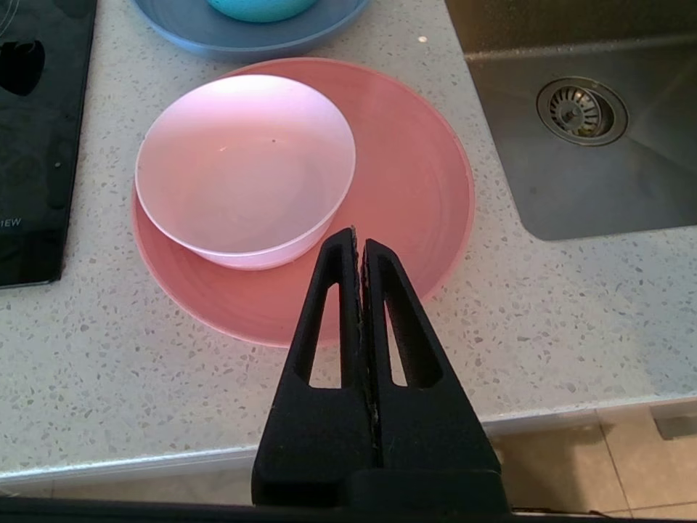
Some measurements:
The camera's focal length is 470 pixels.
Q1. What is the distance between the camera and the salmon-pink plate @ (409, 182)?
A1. 30.4 cm.

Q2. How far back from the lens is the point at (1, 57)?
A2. 34.8 cm.

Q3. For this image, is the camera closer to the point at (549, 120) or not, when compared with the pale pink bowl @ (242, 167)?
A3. No.

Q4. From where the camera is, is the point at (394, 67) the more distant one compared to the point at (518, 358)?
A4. Yes.

